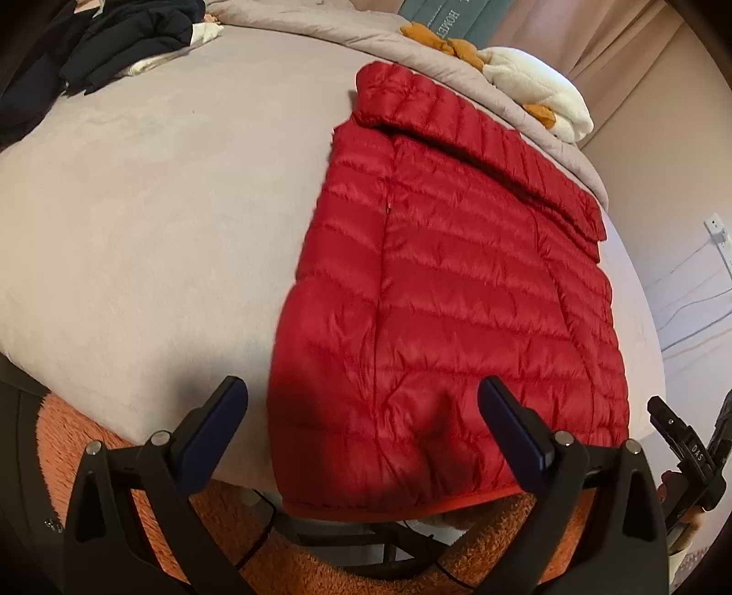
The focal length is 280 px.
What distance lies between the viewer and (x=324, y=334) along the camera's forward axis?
0.130 m

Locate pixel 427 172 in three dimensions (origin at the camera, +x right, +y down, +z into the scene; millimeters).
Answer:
(52, -110, 222)

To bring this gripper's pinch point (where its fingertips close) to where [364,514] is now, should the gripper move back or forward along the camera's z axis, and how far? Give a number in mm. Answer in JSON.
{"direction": "back", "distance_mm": 32}

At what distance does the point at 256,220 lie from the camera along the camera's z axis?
166 mm

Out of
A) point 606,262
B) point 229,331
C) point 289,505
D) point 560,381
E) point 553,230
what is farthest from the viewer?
point 606,262

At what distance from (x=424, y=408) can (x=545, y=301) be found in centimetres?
13.8

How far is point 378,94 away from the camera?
0.796 ft

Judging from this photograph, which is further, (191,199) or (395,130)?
(395,130)

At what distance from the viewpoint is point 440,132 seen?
23.8 centimetres

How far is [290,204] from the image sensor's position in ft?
0.599

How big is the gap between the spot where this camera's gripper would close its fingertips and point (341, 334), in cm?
2.2

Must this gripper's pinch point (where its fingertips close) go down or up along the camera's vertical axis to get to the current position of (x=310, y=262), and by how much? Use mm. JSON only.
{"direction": "up", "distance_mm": 55}

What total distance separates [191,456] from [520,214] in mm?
314

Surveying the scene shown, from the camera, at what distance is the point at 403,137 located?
0.241m

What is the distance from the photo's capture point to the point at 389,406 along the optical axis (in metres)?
0.127

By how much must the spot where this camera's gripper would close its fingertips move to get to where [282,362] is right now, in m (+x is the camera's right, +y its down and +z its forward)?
(-0.038, -0.006, -0.008)

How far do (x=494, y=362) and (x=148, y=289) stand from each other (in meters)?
0.201

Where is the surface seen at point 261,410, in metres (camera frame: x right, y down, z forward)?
(-0.050, 0.052, 0.119)

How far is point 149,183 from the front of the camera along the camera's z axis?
0.147m

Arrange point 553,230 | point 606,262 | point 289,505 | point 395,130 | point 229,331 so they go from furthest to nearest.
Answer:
point 606,262
point 553,230
point 395,130
point 229,331
point 289,505

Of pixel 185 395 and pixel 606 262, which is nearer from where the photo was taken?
pixel 185 395

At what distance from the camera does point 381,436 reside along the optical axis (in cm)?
12.0

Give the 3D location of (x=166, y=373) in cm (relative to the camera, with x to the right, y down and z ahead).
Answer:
(-9.7, 3.6, 10.8)

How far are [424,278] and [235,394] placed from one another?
0.123 metres

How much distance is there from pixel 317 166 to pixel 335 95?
187mm

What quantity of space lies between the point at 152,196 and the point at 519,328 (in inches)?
10.59

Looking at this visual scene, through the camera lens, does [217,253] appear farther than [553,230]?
No
